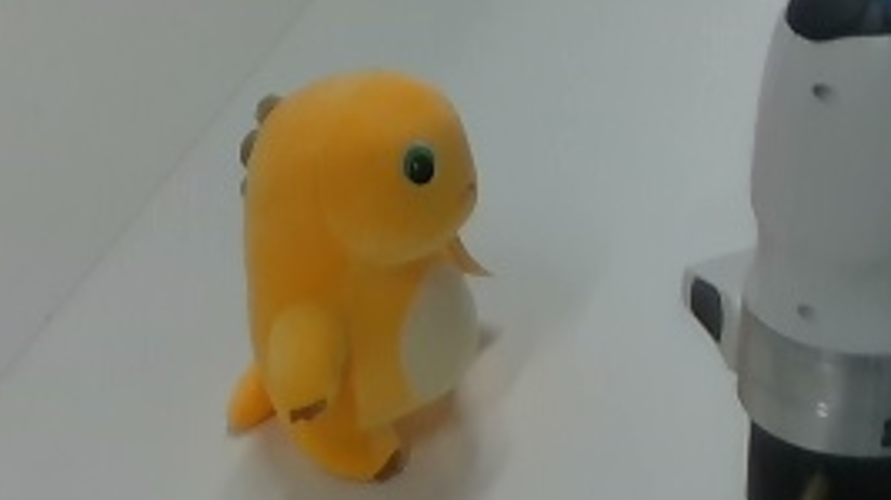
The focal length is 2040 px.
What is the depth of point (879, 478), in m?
0.776
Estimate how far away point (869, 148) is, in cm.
68.9
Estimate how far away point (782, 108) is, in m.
0.707
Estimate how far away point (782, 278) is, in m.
0.743
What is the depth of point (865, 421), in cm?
75.2
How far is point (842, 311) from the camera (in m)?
0.731
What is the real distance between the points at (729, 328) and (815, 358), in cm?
6.1
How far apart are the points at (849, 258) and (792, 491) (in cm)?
11.5
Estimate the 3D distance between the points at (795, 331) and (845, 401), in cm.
3.2
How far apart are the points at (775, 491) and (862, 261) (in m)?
0.120
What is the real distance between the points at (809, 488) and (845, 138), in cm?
15.7
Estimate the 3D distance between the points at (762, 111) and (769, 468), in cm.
15.1
